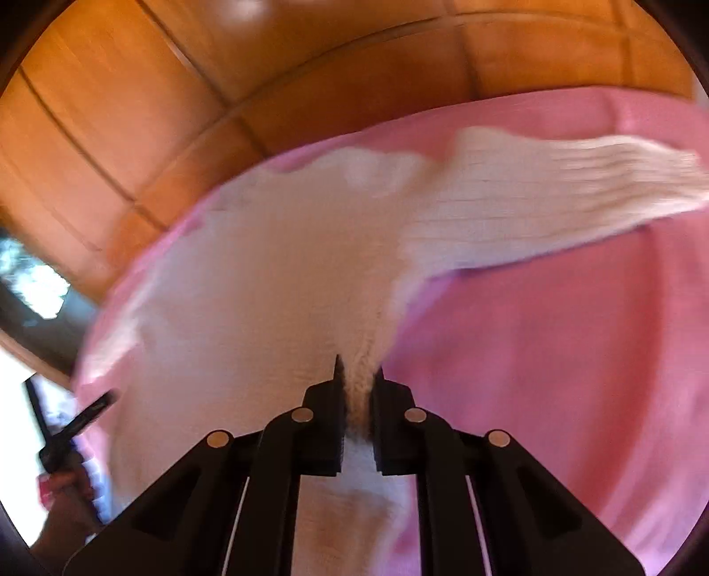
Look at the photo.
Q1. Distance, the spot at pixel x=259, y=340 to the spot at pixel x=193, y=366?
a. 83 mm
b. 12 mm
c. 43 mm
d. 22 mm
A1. a. 83 mm

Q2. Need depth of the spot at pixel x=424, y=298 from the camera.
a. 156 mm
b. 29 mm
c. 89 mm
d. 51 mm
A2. a. 156 mm

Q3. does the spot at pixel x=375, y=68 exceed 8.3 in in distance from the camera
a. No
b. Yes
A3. b. Yes

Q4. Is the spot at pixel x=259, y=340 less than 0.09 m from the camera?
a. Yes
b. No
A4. b. No

